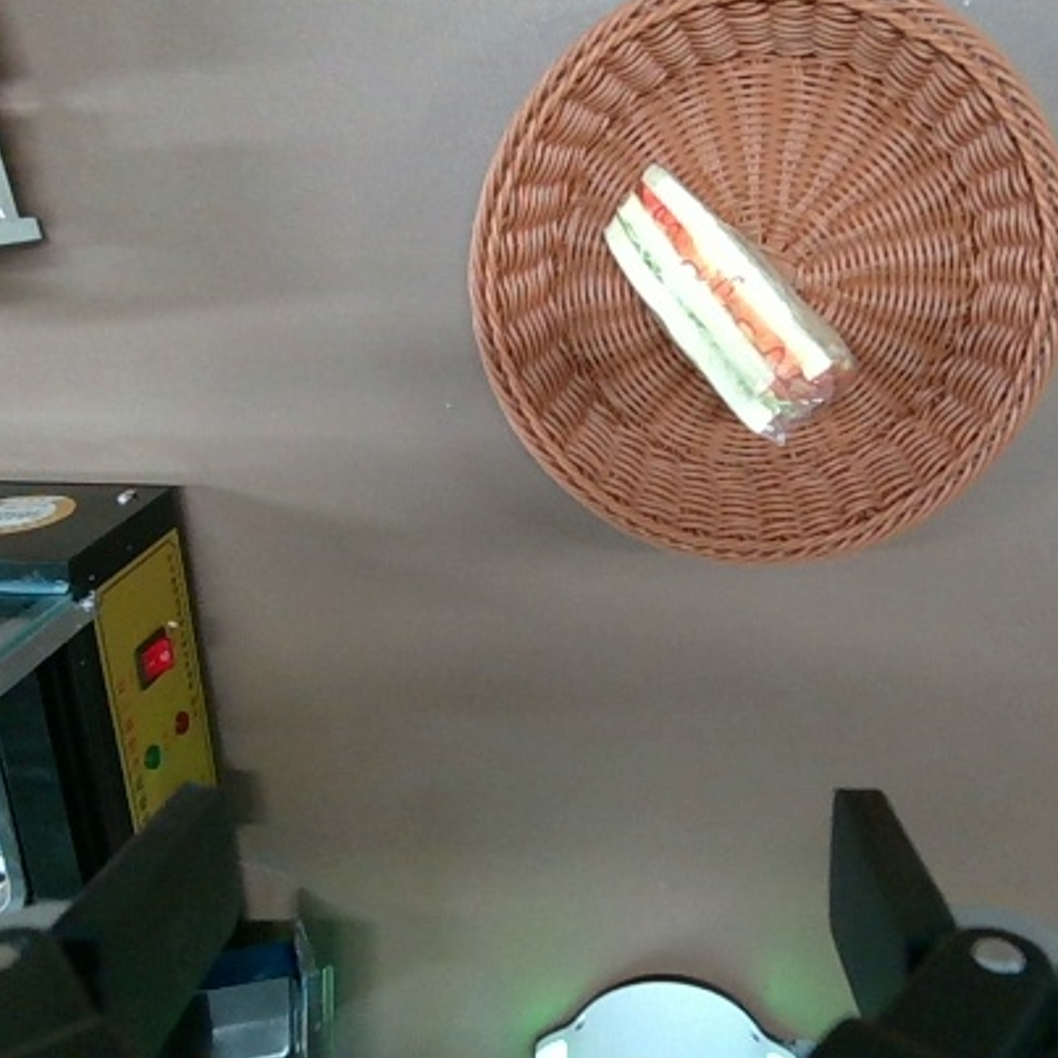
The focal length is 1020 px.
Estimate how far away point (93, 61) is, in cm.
54.1
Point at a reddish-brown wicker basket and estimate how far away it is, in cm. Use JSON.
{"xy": [557, 413], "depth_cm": 54.5}
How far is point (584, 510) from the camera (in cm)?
60.4
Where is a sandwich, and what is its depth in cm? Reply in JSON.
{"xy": [725, 311], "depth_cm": 46.3}
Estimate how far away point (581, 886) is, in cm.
69.4
